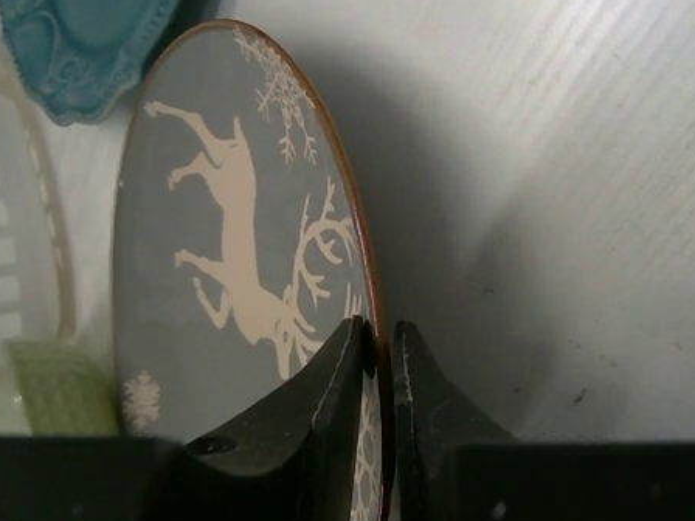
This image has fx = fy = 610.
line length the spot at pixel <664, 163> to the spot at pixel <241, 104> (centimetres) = 12.8
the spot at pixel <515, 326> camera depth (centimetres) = 15.5
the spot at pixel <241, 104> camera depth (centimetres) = 19.7
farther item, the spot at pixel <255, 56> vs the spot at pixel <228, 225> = spot at pixel <228, 225>
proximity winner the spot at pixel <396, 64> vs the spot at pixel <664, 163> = spot at pixel <664, 163>
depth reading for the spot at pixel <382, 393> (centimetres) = 13.3
